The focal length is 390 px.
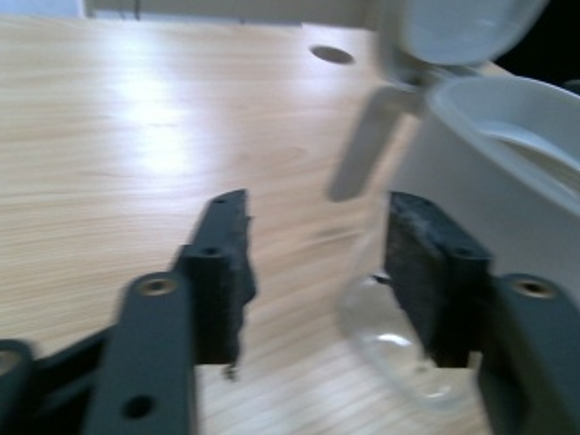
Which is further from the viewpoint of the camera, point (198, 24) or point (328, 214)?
point (198, 24)

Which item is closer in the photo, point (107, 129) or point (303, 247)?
point (303, 247)

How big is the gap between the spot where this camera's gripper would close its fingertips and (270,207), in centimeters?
11.2

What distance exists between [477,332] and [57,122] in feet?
0.843

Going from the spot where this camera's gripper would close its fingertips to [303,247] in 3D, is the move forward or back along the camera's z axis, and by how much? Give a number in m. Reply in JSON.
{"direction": "forward", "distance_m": 0.092}

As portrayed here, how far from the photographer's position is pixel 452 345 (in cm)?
8.0

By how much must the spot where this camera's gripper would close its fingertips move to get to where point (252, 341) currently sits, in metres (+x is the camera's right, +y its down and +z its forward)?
(-0.022, 0.043, 0.047)

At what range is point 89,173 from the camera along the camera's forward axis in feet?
0.698

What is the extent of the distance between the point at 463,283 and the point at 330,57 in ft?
1.305

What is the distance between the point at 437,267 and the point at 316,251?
129mm

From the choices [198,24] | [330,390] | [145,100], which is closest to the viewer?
[330,390]

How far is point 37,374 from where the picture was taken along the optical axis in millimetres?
58

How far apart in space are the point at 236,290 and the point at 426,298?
0.040 m

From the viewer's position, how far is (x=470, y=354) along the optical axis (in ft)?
0.272

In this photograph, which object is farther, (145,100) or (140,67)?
(140,67)

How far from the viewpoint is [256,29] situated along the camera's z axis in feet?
1.455

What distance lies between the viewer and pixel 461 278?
7.5 centimetres

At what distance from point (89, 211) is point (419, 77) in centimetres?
16.5

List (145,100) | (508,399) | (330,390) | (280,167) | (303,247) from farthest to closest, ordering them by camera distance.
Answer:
(145,100), (280,167), (303,247), (330,390), (508,399)

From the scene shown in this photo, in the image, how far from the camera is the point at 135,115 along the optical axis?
0.866ft

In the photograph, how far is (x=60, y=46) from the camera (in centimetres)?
31.7

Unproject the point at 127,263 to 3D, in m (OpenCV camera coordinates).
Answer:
(-0.073, 0.021, 0.175)

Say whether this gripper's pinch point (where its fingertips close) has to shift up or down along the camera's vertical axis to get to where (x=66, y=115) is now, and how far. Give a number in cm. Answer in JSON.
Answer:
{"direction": "up", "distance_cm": 7.4}

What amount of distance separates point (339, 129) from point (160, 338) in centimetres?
27.0

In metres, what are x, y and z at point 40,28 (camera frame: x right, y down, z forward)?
(-0.216, -0.164, 0.333)

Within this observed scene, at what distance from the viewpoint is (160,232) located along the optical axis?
0.193 meters

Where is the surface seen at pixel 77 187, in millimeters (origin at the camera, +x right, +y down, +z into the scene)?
(-112, -16, 203)
